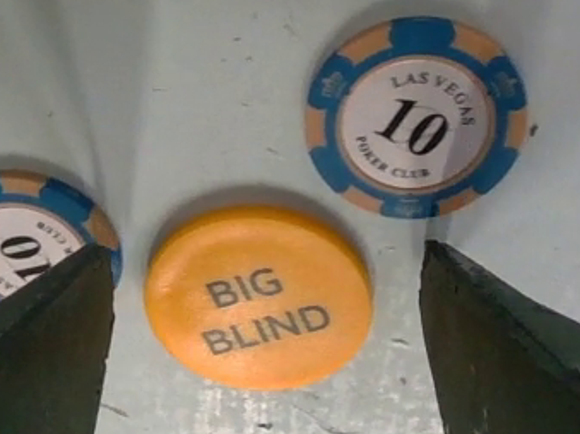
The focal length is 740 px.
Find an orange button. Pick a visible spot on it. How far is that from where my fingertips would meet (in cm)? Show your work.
Where the fingertips would meet: pixel (265, 257), depth: about 14.9 cm
Orange button: pixel (259, 289), depth: about 15.3 cm
Forward = object depth - fingertip depth = 15.3 - 14.9 = 0.4 cm
Right of the fingertips: about -0.1 cm
Down from the fingertips: about 0.7 cm
Straight-line distance = sqrt(forward^2 + right^2 + down^2) = sqrt(0.4^2 + (-0.1)^2 + 0.7^2) = 0.8 cm
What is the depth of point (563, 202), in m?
0.141
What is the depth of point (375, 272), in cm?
15.4
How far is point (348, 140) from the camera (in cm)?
13.5
